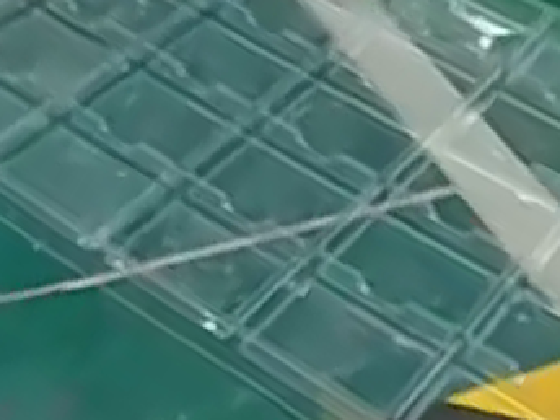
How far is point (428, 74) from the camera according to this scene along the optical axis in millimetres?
659

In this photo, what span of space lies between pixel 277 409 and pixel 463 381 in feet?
0.25

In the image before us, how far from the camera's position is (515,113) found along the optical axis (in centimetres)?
64.8

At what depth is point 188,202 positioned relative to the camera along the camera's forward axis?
565mm

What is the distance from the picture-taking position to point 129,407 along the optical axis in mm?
487

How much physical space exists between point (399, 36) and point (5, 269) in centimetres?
25.9

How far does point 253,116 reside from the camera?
612 millimetres

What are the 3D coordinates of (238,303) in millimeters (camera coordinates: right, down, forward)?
(-18, 39, 535)

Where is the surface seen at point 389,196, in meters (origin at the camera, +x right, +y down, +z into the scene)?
(0.049, -0.007, 0.587)

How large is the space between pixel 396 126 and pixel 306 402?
0.17 metres

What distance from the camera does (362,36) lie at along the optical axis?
671 mm

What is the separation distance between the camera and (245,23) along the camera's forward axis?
2.160 feet

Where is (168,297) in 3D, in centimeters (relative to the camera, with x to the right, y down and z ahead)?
(-4.7, 3.6, 53.4)

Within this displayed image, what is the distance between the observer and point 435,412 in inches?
20.21

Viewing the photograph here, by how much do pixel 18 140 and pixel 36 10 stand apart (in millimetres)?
99

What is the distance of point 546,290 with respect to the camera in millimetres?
567

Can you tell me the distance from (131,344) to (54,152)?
4.39 inches
